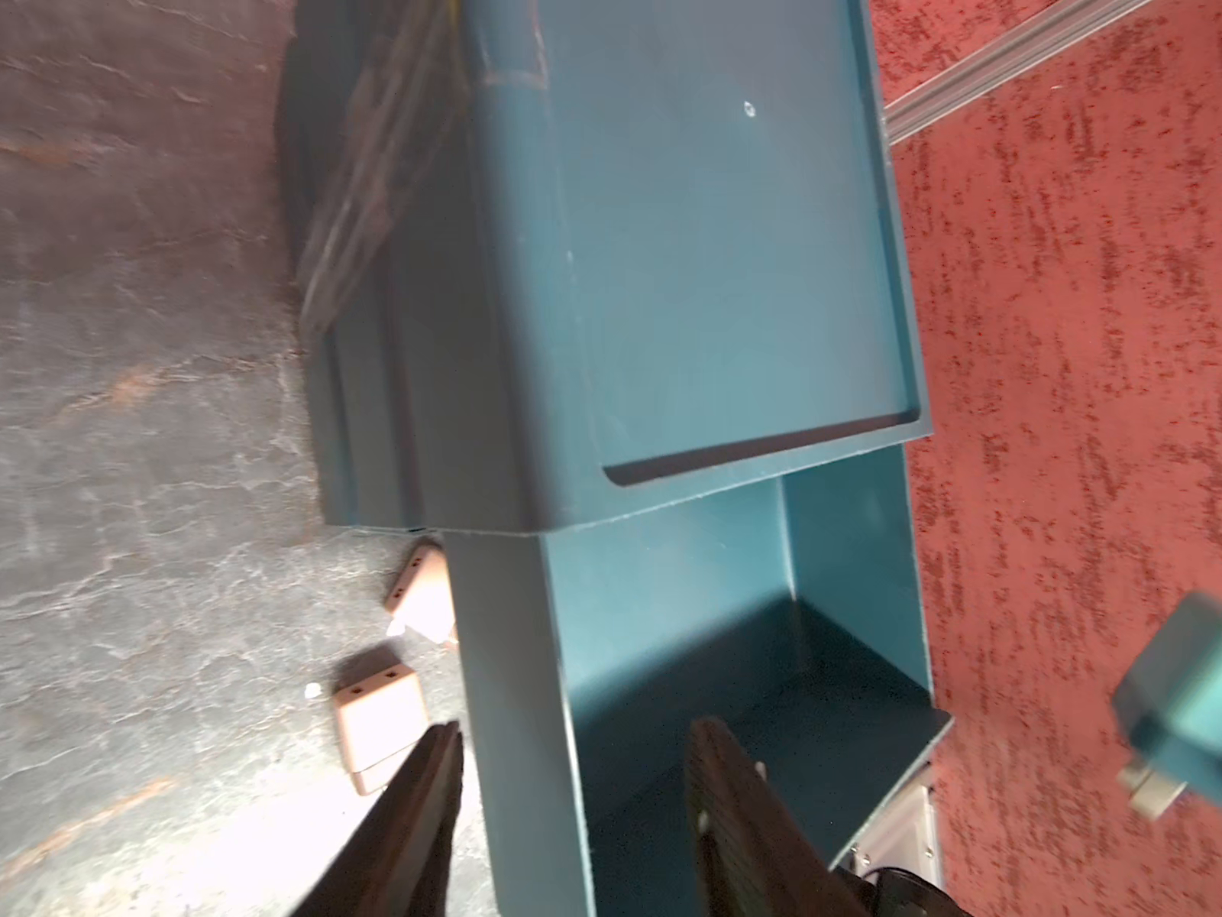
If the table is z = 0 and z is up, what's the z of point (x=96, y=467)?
About 0.0 centimetres
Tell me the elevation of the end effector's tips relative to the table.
About 22.6 centimetres
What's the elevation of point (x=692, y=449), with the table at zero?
About 22.2 centimetres
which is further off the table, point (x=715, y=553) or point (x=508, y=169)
Point (x=508, y=169)
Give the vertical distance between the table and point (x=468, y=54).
About 22.2 centimetres
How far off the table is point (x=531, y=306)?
About 22.5 centimetres
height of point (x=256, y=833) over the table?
About 0.0 centimetres
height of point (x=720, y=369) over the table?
About 22.2 centimetres
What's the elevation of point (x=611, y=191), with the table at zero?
About 22.3 centimetres
